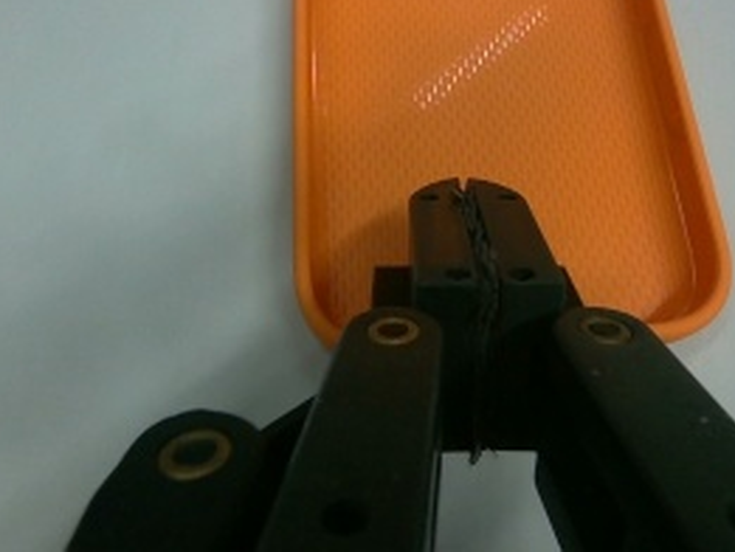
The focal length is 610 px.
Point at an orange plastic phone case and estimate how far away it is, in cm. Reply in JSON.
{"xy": [485, 60], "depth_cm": 12.1}
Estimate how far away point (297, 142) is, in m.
0.11
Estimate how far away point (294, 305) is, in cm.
10.9
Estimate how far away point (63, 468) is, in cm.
10.0
